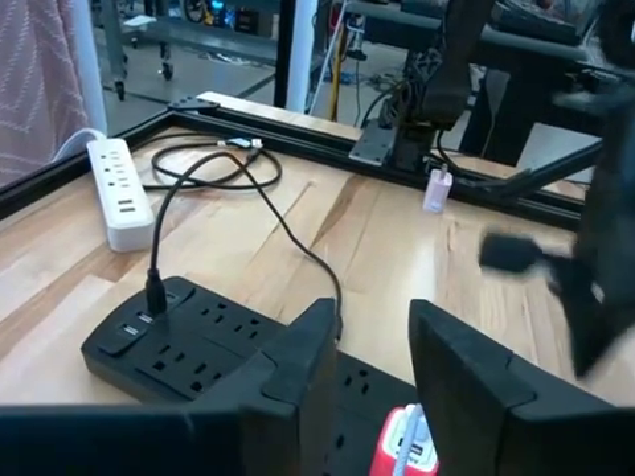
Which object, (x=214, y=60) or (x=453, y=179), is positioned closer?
(x=453, y=179)

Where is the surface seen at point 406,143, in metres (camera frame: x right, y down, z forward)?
(0.126, -0.133, 0.599)

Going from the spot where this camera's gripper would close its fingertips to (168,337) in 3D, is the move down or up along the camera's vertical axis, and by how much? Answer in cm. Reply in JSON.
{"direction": "down", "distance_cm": 5.2}

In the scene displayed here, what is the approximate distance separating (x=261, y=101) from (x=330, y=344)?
344.3 centimetres

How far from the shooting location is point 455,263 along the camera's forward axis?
483 millimetres

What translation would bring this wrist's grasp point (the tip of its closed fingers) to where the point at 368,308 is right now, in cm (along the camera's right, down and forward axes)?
(3.4, 4.7, 29.5)

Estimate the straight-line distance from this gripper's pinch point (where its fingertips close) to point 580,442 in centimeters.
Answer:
6.8

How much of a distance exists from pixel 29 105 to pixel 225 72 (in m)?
2.873

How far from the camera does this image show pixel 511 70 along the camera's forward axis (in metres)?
0.809

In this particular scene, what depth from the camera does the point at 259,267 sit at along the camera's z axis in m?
0.432

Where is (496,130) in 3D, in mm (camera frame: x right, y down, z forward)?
(385, -231, 903)

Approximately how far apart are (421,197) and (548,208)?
0.182 m

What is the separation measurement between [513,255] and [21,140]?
1.269m

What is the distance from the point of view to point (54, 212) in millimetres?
458

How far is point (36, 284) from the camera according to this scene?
1.219 ft

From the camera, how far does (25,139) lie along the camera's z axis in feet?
3.780

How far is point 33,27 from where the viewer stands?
107.7cm

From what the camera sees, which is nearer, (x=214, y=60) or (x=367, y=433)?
(x=367, y=433)

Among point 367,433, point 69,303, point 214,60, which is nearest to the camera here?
point 367,433

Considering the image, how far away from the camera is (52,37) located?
111.0 cm

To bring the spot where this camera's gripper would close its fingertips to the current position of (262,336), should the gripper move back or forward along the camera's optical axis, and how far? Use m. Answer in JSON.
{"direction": "forward", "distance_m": 0.213}

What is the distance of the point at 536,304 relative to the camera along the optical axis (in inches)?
17.43

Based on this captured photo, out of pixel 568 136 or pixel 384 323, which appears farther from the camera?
pixel 568 136

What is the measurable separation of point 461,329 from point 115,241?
0.389 m

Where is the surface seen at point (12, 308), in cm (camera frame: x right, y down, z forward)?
(-24.3, 5.7, 34.8)

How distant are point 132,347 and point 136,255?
0.453 ft

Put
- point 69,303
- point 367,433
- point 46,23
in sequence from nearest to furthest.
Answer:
point 367,433, point 69,303, point 46,23
